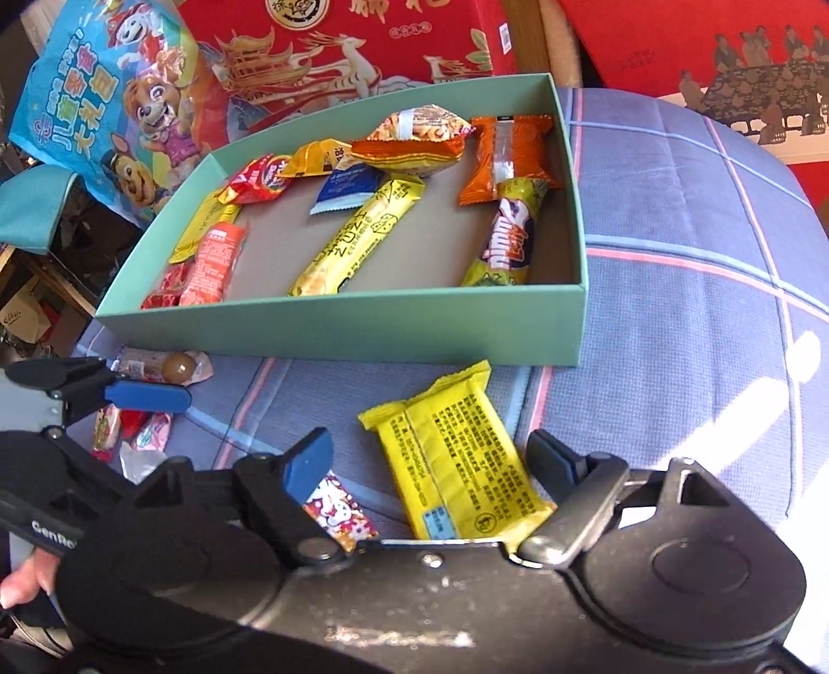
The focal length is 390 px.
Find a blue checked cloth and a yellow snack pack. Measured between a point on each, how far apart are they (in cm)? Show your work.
Blue checked cloth: pixel (706, 338), depth ≈ 16.5 cm
Yellow snack pack: pixel (461, 478), depth ≈ 13.5 cm
Offset across the image ≈ 14.4 cm
Depth offset = 16.5 - 13.5 = 3.0 cm
Straight-line distance = sqrt(offset across the image^2 + depth offset^2) = sqrt(14.4^2 + 3.0^2) = 14.7 cm
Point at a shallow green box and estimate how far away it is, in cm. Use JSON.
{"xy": [533, 324], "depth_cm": 15.5}
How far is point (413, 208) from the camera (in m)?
0.271
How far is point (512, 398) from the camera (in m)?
0.179
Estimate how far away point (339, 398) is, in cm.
20.6
